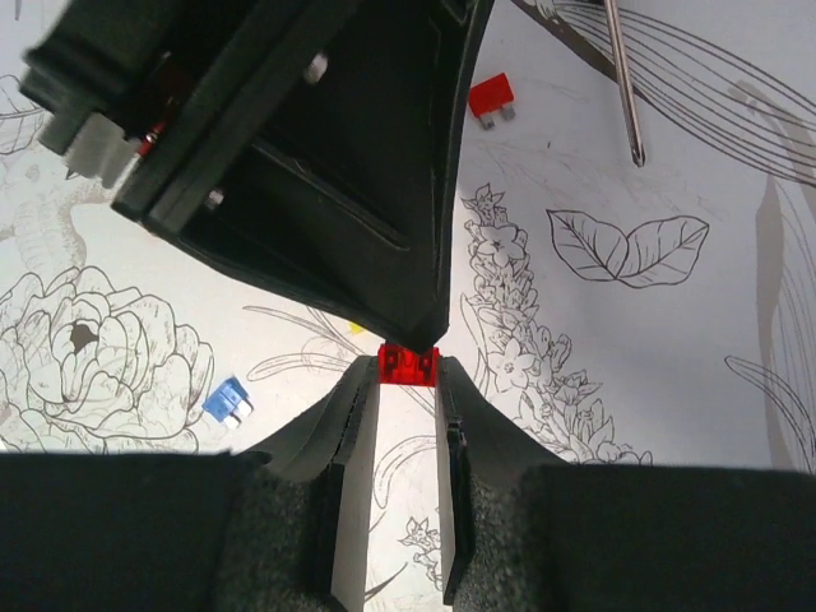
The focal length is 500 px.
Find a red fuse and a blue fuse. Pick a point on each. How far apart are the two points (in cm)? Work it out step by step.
Red fuse: at (491, 96), depth ≈ 21.7 cm
Blue fuse: at (227, 404), depth ≈ 24.1 cm
Difference across the image ≈ 18.6 cm
Depth difference = 24.1 − 21.7 = 2.4 cm
Total distance = √(difference across the image² + depth difference²) = √(18.6² + 2.4²) = 18.8 cm
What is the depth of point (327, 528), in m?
0.057
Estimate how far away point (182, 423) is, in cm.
24.6
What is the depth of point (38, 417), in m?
0.259
